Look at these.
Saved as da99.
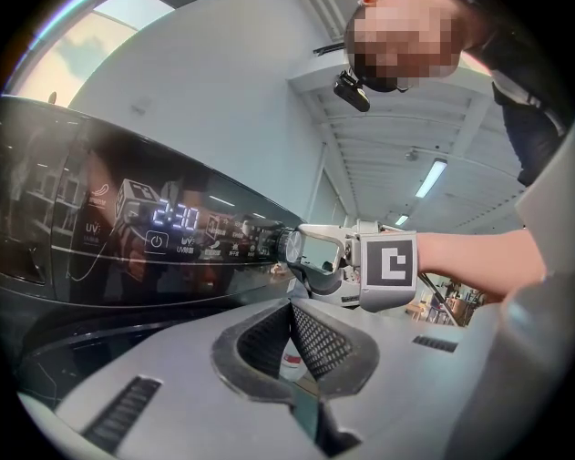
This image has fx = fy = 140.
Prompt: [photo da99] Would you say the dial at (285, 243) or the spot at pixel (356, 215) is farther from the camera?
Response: The spot at pixel (356, 215) is further.

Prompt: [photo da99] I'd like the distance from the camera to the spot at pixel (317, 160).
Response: The camera is 1.97 m from the spot at pixel (317, 160).

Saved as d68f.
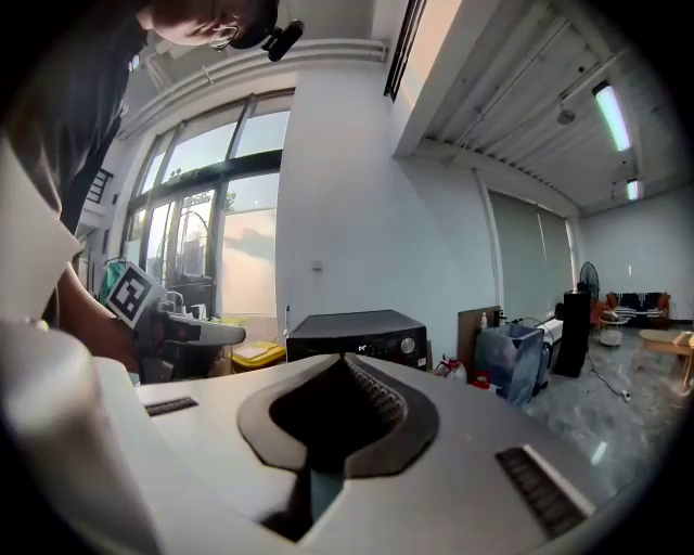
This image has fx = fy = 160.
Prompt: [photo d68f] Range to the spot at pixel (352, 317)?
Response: It's about 1.01 m away.

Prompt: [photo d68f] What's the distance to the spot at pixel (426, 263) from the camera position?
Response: It's 1.47 m away.

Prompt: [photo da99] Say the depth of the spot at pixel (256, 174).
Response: The depth is 1.11 m.

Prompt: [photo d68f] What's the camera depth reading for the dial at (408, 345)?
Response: Somewhere near 0.62 m.

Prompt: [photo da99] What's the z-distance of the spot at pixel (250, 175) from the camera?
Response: About 1.06 m.

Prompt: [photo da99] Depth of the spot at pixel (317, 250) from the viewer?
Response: That's 3.31 m.

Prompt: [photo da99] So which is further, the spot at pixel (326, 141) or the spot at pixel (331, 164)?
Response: That's the spot at pixel (331, 164).

